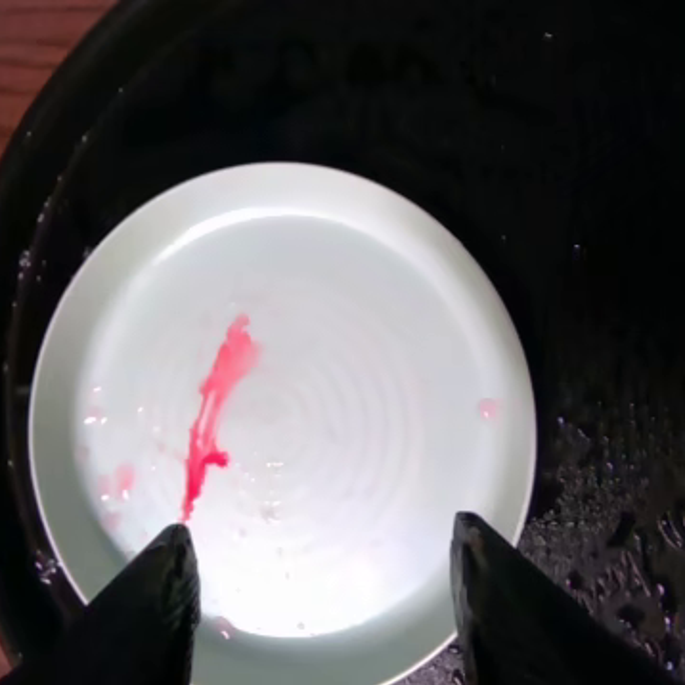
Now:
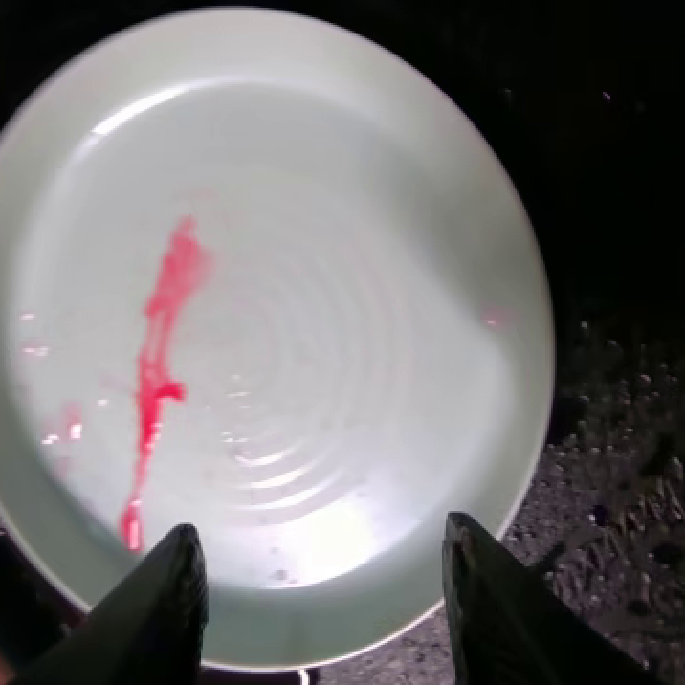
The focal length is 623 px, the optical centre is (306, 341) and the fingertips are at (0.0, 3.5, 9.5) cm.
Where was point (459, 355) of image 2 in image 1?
[460, 440]
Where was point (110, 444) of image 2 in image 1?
[158, 503]
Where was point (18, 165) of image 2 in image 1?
[107, 264]
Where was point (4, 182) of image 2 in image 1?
[94, 277]
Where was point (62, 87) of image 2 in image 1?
[151, 208]
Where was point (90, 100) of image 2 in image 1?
[173, 220]
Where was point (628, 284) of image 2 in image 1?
[594, 389]
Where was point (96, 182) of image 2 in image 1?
[170, 283]
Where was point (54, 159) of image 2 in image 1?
[137, 262]
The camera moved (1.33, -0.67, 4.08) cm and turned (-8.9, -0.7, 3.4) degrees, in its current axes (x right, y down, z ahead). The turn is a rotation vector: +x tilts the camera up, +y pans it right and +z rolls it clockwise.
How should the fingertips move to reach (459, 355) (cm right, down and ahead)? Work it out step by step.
In image 1: (460, 440)
Lens distortion: small
Corrected for the turn = (460, 440) rotated by (8.9, 0.7, -3.4) degrees = (469, 333)
Disparity in y = 333 - 355 = -22 px
Pixels from centre = 333 - 341 = -8 px
Depth = (focal length * move down - pixels from centre * move ahead) / disparity = (623 * (-0.67) - (-8) * 4.08) / (-22) = (-417.41 - (-32.64)) / (-22) = -384.77 / (-22) = 17.5 cm
Right of the camera = (x - centre x) * depth / focal length = (459 - 306) * 17.5 / 623 = 4.3 cm
Down from the camera = (y - centre y) * depth / focal length = (355 - 341) * 17.5 / 623 = 0.4 cm
Offset = (right, down, depth) - fingertips = (4.3, 0.4, 17.5) - (0.0, 3.5, 9.5) = (4.3, -3.1, 8.0) cm
Between the fingers? no
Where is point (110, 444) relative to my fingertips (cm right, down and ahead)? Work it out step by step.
In image 1: (158, 503)
Lens distortion: small
Corrected for the turn = (158, 503) rotated by (8.9, 0.7, -3.4) degrees = (177, 411)
Disparity in x = 177 - 110 = 67 px
Pixels from centre = 177 - 306 = -129 px
Depth = (focal length * move right - pixels from centre * move ahead) / disparity = (623 * 1.33 - (-129) * 4.08) / 67 = (828.59 - (-526.32)) / 67 = 1354.91 / 67 = 20.2 cm
Right of the camera = (x - centre x) * depth / focal length = (110 - 306) * 20.2 / 623 = -6.4 cm
Down from the camera = (y - centre y) * depth / focal length = (444 - 341) * 20.2 / 623 = 3.3 cm
Offset = (right, down, depth) - fingertips = (-6.4, 3.3, 20.2) - (0.0, 3.5, 9.5) = (-6.4, -0.2, 10.7) cm
Between the fingers? no
